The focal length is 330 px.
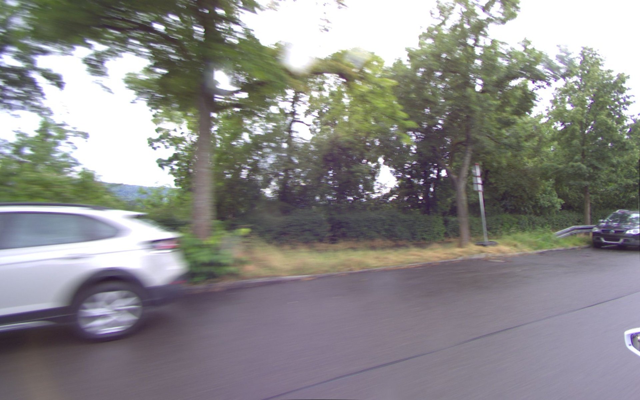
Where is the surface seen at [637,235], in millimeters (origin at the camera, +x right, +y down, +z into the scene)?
(11994, 1228, 12507)

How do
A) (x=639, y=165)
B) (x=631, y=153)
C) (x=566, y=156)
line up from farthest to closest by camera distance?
1. (x=639, y=165)
2. (x=631, y=153)
3. (x=566, y=156)

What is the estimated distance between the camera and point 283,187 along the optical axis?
1379 cm

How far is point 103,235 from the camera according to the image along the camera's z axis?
12.4 feet

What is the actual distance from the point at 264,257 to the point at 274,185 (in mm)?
6104

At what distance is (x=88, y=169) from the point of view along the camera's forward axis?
428 inches

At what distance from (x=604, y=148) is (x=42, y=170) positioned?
23.6 meters

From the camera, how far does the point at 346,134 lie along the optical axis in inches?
432

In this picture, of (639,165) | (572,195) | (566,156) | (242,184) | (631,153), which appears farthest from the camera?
(572,195)

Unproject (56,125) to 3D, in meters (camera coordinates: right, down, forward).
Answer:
(-12.06, -3.37, 14.90)

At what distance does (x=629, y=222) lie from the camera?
12.7 meters

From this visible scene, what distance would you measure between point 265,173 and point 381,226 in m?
5.33

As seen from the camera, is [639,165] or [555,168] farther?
[639,165]

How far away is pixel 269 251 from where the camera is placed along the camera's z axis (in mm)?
7846

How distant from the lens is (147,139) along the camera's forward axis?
61.2 ft

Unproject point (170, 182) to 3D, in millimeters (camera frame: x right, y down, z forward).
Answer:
(-10699, -1328, 23115)

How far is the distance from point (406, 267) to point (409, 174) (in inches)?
366

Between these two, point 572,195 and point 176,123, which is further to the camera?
point 572,195

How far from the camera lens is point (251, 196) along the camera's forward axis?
1069cm

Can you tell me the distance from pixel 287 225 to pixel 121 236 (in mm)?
8279

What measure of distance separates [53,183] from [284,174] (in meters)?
7.66

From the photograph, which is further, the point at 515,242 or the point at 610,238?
the point at 610,238

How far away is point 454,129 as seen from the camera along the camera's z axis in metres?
11.8
